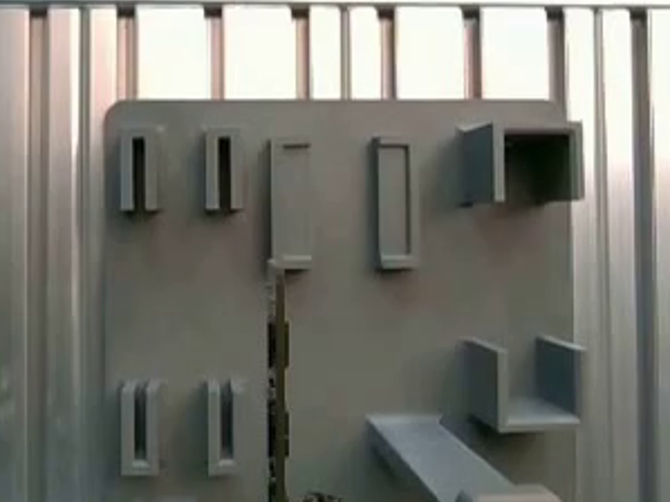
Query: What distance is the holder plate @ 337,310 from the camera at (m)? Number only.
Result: 0.401
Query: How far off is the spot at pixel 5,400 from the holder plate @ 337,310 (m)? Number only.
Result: 0.153
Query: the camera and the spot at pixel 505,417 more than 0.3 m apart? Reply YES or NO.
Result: YES
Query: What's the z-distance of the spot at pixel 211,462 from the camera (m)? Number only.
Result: 0.372
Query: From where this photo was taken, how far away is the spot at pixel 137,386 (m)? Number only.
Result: 0.379
